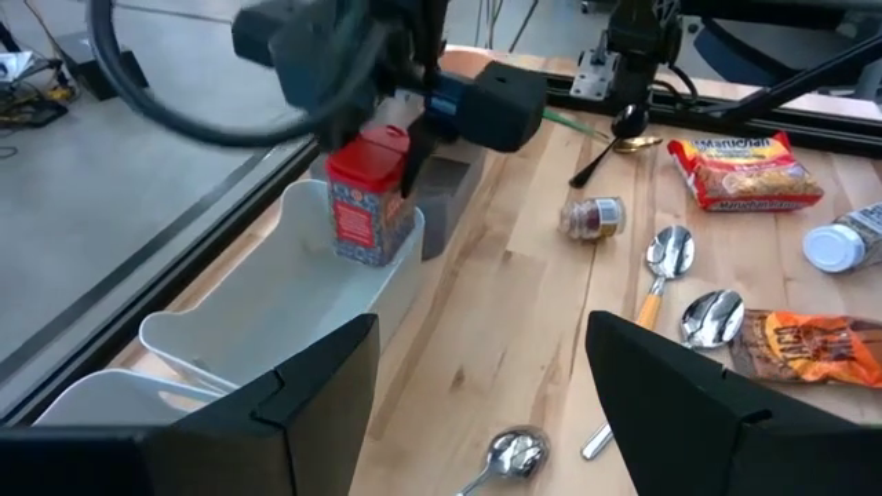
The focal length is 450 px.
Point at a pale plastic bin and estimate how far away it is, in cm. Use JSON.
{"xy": [295, 291], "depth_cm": 41.7}
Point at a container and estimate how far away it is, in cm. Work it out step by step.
Location: (844, 243)
Opposite edges: (840, 218), (853, 269)
Apparent span = sqrt((853 - 840)**2 + (269 - 218)**2) = 53 px
True span ~ 4.9 cm
Depth = focal length * true span / apparent span = 450 * 4.9 / 53 = 41.6 cm
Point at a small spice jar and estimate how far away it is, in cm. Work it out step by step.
Location: (593, 218)
Opposite edges: (560, 218), (624, 218)
Apparent span = 624 - 560 = 64 px
True span ~ 6.3 cm
Depth = focal length * true span / apparent span = 450 * 6.3 / 64 = 44.3 cm
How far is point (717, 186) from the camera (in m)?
0.490
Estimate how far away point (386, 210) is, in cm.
29.9
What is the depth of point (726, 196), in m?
0.486
